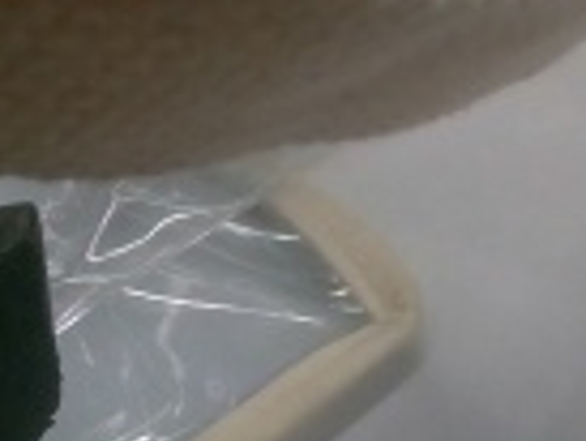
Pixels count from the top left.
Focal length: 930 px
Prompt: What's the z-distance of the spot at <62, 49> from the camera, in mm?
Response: 43 mm

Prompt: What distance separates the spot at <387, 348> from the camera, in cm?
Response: 16.8 cm

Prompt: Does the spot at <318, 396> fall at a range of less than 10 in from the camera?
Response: Yes

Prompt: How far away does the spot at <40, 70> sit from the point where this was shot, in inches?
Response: 1.7 in

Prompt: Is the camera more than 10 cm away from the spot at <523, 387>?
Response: Yes

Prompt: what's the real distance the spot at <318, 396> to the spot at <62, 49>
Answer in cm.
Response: 12.3 cm

